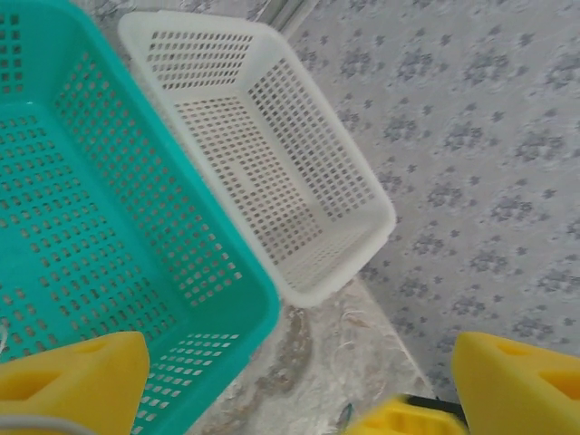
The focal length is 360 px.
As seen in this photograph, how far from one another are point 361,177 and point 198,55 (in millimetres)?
275

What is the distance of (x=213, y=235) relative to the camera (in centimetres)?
32.3

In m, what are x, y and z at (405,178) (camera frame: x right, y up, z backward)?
(0.168, 0.060, -0.537)

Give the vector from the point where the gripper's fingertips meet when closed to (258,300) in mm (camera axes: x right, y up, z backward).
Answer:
(-33, -38, -224)

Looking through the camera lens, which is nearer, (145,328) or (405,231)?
(145,328)

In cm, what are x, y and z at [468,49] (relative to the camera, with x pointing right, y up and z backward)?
(21.4, 20.7, -43.1)

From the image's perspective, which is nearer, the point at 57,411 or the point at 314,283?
the point at 57,411

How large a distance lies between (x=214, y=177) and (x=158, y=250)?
99 millimetres

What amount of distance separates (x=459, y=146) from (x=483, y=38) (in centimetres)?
13.1

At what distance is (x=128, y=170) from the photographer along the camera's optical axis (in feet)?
1.122

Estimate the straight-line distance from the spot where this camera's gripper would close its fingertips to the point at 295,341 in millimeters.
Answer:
368

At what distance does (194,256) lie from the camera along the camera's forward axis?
0.339 meters

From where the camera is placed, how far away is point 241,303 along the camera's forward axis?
1.065 ft

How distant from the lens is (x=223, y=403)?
1.162 feet

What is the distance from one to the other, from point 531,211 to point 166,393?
1.536ft

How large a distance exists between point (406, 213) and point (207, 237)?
344mm

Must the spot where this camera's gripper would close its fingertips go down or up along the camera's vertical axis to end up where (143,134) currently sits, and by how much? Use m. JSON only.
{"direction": "up", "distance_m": 0.110}

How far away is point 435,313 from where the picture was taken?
23.21 inches

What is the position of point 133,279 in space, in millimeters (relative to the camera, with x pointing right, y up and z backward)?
(-157, -60, -346)

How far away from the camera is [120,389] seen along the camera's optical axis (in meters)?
0.082

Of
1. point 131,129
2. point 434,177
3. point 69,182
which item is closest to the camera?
point 131,129

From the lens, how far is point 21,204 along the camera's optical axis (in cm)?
31.2

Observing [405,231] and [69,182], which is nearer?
[69,182]

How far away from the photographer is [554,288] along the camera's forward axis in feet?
1.556

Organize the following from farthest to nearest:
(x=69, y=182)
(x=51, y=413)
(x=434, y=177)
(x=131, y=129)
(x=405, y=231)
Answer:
(x=405, y=231), (x=434, y=177), (x=69, y=182), (x=131, y=129), (x=51, y=413)

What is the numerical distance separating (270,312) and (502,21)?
412 mm

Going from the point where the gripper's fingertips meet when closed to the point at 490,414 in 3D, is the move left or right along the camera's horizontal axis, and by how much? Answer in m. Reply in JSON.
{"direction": "right", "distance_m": 0.042}
